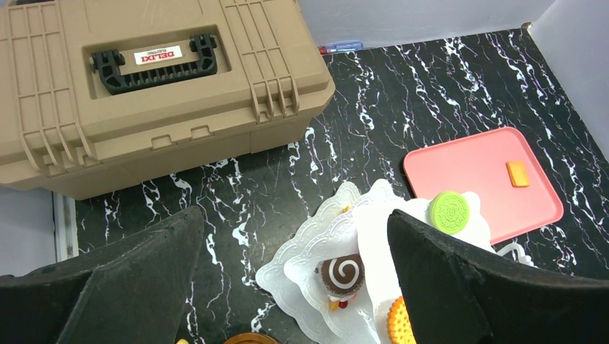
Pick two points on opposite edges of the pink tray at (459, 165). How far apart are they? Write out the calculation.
True size: about 22.3 cm
Opposite edges: (464, 137), (503, 240)
Apparent size = sqrt((503 - 464)^2 + (240 - 137)^2) = 110 px
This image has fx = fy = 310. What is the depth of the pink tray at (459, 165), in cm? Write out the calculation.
Depth = focal length * true size / apparent size = 310 * 22.3 / 110 = 62.8 cm
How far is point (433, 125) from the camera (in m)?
0.676
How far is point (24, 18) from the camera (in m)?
0.378
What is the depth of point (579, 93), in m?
0.760
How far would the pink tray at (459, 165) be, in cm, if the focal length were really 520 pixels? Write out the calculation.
Depth = focal length * true size / apparent size = 520 * 22.3 / 110 = 105.4 cm
